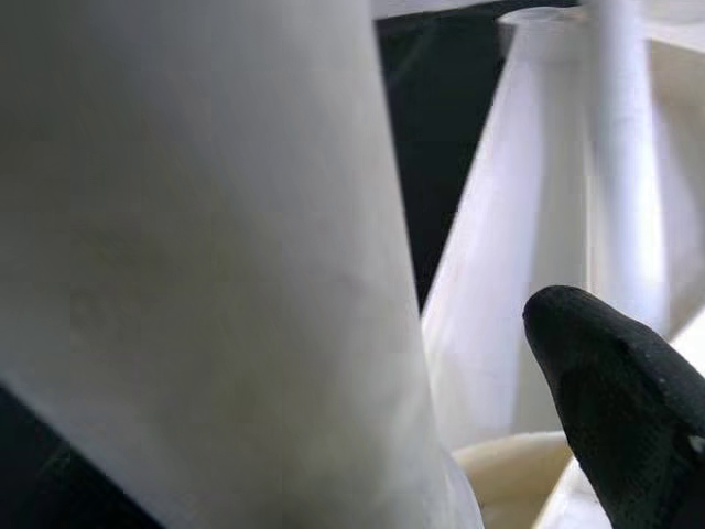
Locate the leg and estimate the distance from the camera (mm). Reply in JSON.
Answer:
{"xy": [197, 254], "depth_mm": 81}

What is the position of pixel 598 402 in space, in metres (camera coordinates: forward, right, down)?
(0.071, 0.039, 0.023)

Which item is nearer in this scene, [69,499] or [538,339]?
[69,499]

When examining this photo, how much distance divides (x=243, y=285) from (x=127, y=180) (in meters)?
0.034

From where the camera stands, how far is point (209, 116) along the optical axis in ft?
0.290

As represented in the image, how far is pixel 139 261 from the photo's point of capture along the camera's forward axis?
0.269 feet

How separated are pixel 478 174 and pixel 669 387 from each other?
0.885ft

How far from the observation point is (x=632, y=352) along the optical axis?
0.068 meters

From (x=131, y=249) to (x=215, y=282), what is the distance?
1.9 centimetres

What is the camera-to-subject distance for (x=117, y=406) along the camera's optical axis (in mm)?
68

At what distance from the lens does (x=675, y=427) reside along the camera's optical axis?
0.194ft

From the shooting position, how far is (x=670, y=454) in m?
0.060

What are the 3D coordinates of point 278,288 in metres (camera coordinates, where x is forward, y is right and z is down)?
(0.097, -0.016, 0.006)

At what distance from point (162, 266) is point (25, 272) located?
22mm

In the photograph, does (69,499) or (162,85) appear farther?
(162,85)

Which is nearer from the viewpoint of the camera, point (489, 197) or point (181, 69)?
point (181, 69)

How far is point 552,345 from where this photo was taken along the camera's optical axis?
3.35 inches

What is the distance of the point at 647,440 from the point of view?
6.3 cm
